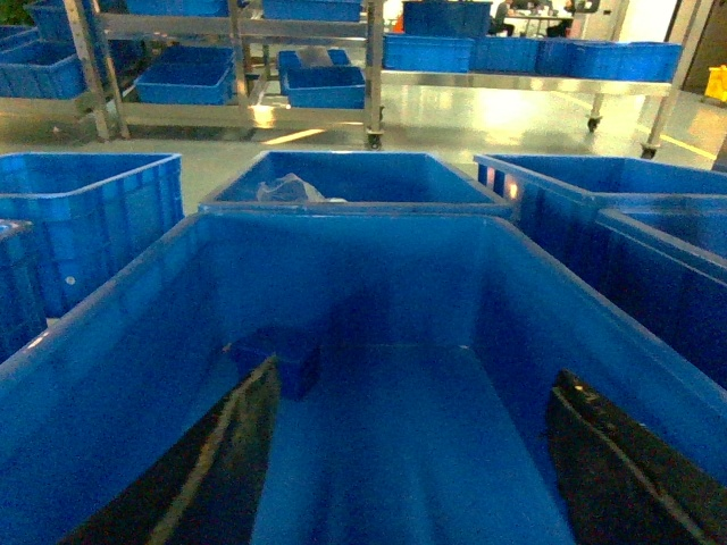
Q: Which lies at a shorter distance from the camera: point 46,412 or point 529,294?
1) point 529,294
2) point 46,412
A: 2
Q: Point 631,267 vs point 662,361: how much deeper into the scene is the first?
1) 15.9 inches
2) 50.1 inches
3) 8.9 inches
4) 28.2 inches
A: 3
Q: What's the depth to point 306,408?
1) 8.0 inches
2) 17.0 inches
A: 2
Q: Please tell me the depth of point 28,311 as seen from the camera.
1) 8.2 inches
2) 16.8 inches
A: 2
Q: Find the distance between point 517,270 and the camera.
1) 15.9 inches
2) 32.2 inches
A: 1
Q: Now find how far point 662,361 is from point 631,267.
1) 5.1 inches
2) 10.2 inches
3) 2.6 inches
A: 2
